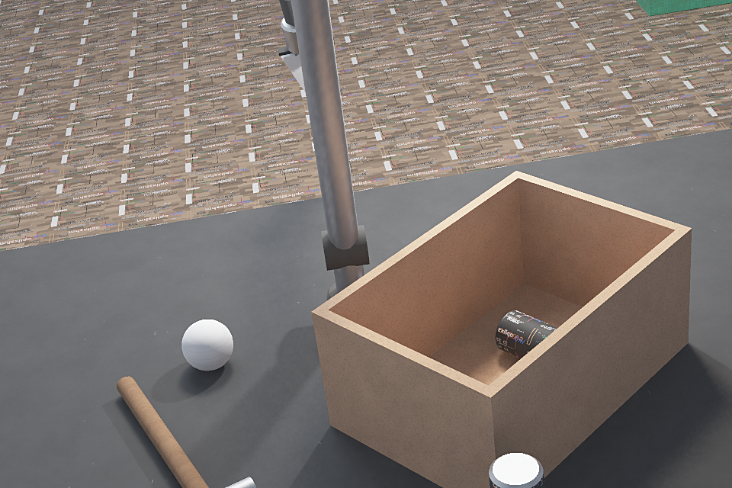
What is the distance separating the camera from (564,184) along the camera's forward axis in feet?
6.282

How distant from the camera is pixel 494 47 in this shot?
4355mm

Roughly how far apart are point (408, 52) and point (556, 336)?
10.456ft

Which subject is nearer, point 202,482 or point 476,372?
point 202,482

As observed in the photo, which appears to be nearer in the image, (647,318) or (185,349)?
(647,318)

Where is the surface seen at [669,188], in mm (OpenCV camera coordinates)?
(458, -83, 1868)

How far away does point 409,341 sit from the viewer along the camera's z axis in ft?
5.056

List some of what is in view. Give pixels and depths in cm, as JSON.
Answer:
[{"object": "ball", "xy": [207, 345], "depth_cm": 157.7}]

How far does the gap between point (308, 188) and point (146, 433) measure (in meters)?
2.193

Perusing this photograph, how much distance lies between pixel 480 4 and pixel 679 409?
343.7cm

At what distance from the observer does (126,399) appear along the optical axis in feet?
5.109

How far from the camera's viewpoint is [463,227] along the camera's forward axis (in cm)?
155.3

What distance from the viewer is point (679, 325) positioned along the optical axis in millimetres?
1518

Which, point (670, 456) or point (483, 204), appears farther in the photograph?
point (483, 204)

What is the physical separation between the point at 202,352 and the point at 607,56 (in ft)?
9.555

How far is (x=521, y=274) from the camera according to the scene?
1685mm

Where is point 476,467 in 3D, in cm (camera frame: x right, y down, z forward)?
(11.8, 23.8, 132.1)

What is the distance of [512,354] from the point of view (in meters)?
1.552
